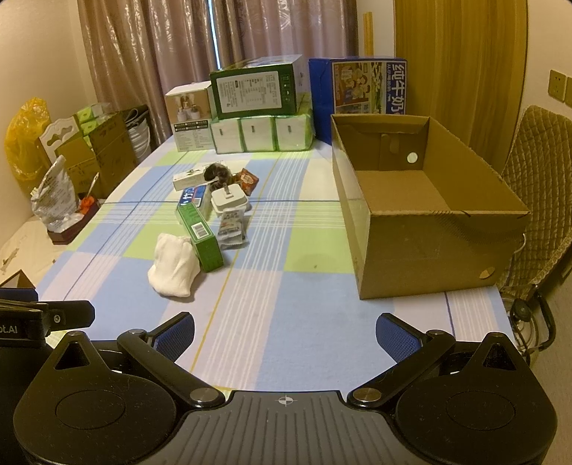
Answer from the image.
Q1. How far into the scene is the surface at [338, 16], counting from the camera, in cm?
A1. Around 118 cm

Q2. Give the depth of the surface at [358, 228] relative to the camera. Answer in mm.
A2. Around 316 mm

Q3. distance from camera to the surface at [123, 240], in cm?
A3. Around 47 cm

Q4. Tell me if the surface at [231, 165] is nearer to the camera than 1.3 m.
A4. Yes

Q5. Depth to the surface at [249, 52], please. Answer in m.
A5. Around 1.38 m

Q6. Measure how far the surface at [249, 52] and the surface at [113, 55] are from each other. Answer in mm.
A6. Around 1012 mm

